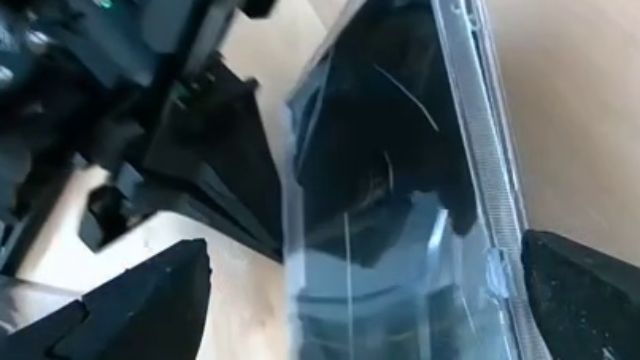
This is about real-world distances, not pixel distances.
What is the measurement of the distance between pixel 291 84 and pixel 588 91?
0.15 metres

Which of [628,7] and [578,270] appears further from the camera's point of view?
[628,7]

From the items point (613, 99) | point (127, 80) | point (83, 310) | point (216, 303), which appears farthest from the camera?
point (216, 303)

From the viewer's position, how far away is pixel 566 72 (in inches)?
5.92

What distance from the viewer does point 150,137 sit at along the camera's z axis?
0.20m

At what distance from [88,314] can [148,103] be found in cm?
14.3

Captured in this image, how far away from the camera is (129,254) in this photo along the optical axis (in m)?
0.40

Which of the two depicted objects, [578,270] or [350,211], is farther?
[350,211]

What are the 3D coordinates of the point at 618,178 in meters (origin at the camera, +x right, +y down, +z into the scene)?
(0.077, 0.000, 0.134)

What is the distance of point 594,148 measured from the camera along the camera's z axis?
140mm

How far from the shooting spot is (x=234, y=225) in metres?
0.22

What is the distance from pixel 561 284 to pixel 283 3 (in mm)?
239

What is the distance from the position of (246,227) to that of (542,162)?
119 millimetres

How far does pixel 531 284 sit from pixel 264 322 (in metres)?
0.16

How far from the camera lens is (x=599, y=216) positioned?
0.14 meters

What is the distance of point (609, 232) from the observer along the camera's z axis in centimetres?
13.3

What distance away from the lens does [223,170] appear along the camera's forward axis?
8.23 inches

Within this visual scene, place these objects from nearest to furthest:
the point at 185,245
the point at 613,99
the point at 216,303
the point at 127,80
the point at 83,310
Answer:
the point at 83,310 → the point at 185,245 → the point at 613,99 → the point at 127,80 → the point at 216,303

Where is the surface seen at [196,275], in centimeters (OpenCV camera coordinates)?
(-2.3, 1.8, 9.8)

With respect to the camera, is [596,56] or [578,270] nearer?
[578,270]

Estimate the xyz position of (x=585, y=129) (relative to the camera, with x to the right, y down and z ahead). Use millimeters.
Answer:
(74, -14, 143)

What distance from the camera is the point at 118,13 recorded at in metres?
0.19

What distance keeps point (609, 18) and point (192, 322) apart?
136mm
